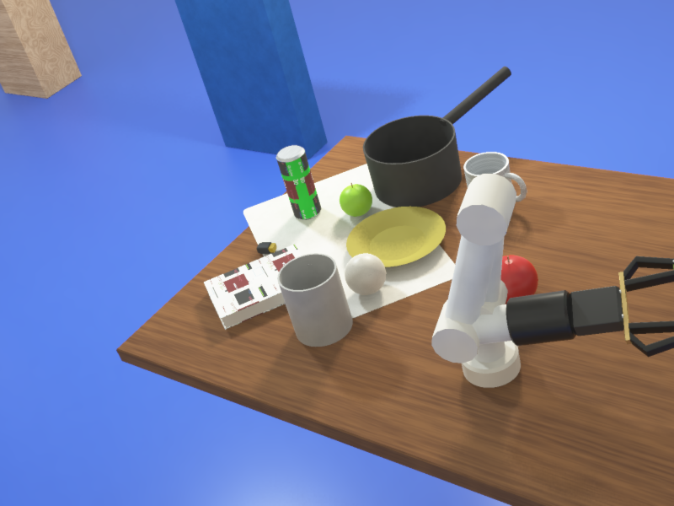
depth of the can @ (298, 182) - 5.4 ft
the plug @ (266, 247) distance to camera - 5.3 ft
range to the surface at (427, 180) - 5.3 ft
the surface at (348, 240) depth (from camera) - 5.2 ft
the ball @ (365, 274) distance from lens - 4.7 ft
lens-to-book @ (249, 287) distance - 5.0 ft
estimated depth of the surface at (272, 271) - 5.1 ft
